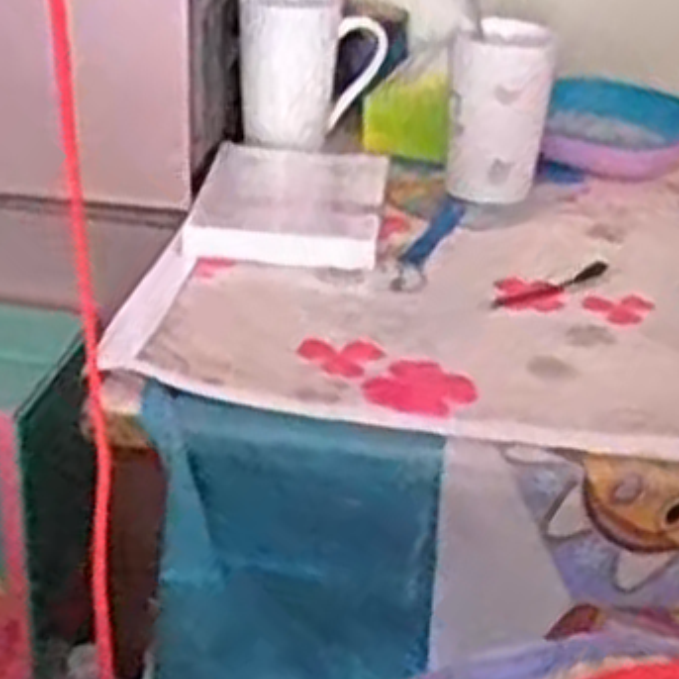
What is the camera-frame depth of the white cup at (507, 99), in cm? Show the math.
Opposite edges: (503, 15), (493, 208)
True size parallel to the image plane ≈ 14.4 cm
Size in pixels = √((503 - 493)² + (208 - 15)²) = 193 px
Focal length ≈ 1510 px
Distance = focal length × true size / size in pixels = 1510 × 14.4 / 193 = 112.7 cm
